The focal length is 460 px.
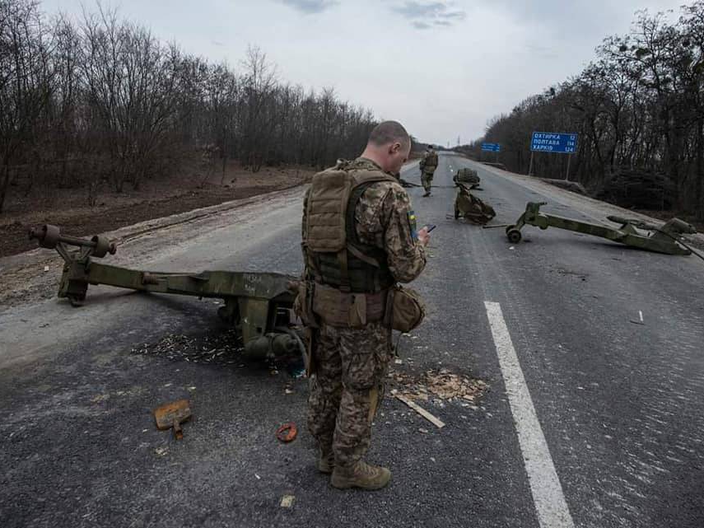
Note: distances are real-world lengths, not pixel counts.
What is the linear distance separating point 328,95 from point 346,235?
1670 inches

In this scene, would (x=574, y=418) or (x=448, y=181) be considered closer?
(x=574, y=418)

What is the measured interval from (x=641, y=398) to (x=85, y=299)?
17.2 feet

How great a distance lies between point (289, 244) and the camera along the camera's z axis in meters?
7.92

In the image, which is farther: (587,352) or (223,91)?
(223,91)

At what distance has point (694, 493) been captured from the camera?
7.96 feet

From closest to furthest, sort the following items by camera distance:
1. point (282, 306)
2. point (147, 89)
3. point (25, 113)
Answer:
point (282, 306) → point (25, 113) → point (147, 89)

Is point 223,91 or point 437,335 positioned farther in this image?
point 223,91

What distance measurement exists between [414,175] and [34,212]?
22.6 metres

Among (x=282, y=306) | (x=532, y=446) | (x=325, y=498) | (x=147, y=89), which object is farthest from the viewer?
(x=147, y=89)

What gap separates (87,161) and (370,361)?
1618cm

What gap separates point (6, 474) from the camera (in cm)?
244

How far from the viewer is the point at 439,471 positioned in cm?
253

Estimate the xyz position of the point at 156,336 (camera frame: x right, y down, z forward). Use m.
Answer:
(-1.73, 0.64, 4.13)

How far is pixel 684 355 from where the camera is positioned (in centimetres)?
417

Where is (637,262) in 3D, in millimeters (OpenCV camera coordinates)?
(4931, -29, 7795)

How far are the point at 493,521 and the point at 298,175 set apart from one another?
102 ft

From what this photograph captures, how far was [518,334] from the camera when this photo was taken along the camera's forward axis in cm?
447

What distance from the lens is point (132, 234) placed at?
27.8 ft

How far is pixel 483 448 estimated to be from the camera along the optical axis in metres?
2.73

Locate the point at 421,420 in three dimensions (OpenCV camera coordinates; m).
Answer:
(0.46, 1.02, 3.00)

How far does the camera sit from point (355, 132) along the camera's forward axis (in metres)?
47.3

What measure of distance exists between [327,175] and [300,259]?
15.3ft
